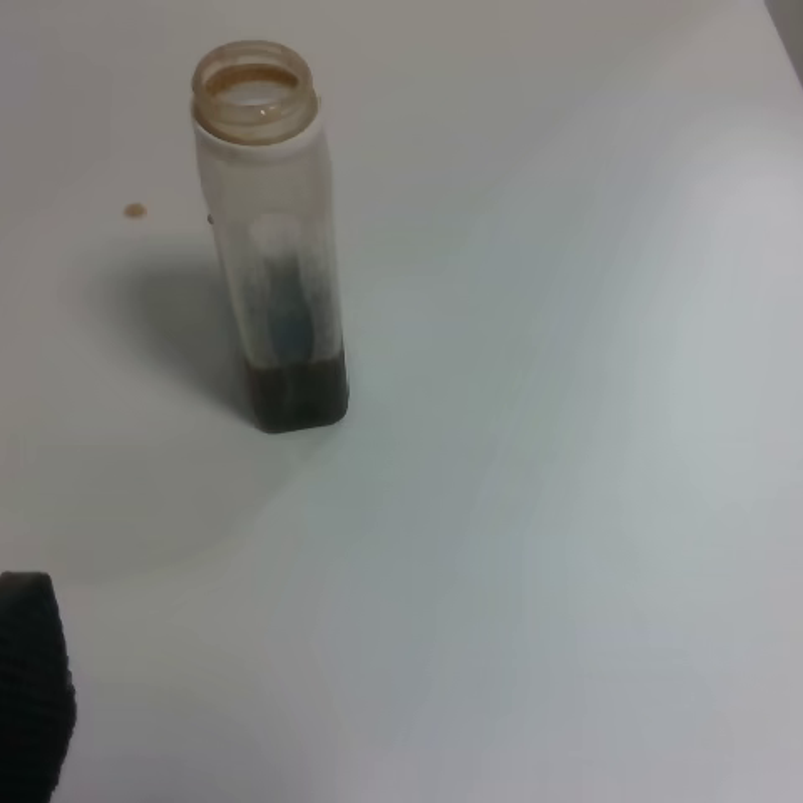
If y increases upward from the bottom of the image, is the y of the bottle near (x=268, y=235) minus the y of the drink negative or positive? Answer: positive
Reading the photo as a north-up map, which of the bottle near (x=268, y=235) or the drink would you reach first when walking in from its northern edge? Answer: the bottle
